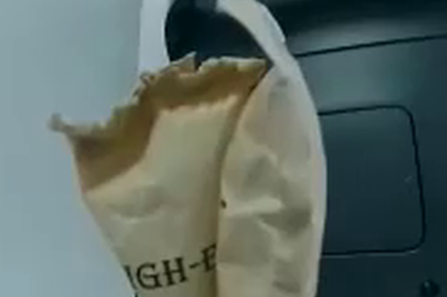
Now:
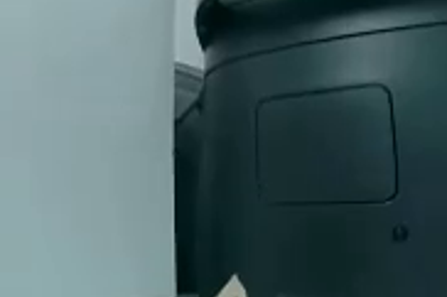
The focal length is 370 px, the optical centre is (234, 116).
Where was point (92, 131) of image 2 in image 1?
[28, 155]
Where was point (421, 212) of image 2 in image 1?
out of view
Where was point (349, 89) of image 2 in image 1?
[357, 111]
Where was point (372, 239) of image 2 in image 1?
[389, 293]
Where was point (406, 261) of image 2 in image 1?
out of view
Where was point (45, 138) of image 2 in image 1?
out of view
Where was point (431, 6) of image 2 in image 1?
out of view
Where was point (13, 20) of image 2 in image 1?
out of view
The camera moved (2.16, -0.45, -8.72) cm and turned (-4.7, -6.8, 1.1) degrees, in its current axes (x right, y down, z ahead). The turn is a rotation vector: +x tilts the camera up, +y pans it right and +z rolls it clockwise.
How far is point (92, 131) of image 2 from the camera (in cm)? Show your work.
Match in image 1: (28, 155)
Lens distortion: too large to triangulate
Depth ≈ 35.5 cm
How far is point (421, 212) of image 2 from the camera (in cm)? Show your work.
Match in image 1: out of view, so can't triangulate
Depth ≈ 34.2 cm
